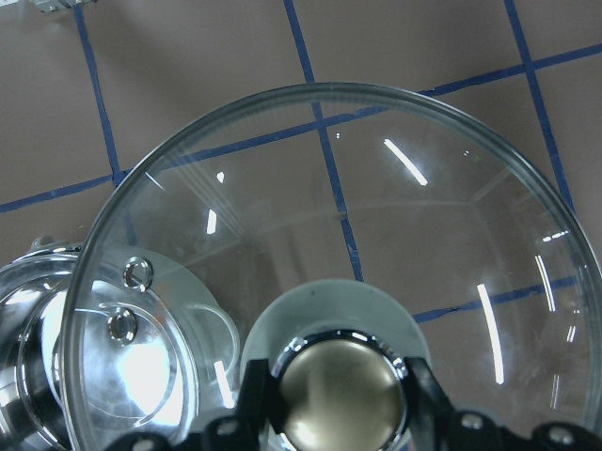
[INFO] distance from camera to the spot at pixel (578,71): 47.1 cm
[INFO] depth at the spot at pixel (300,310): 16.3 cm
[INFO] depth to the spot at pixel (188,368): 34.6 cm
[INFO] nearer item, the spot at pixel (14,386) vs the spot at pixel (504,154): The spot at pixel (504,154)
[INFO] sensor-to-spot at pixel (418,431) distance: 13.6 cm
[INFO] the spot at pixel (125,245) z distance from camera: 21.4 cm
[INFO] direct distance the spot at pixel (578,71)–the spot at pixel (504,154): 37.5 cm
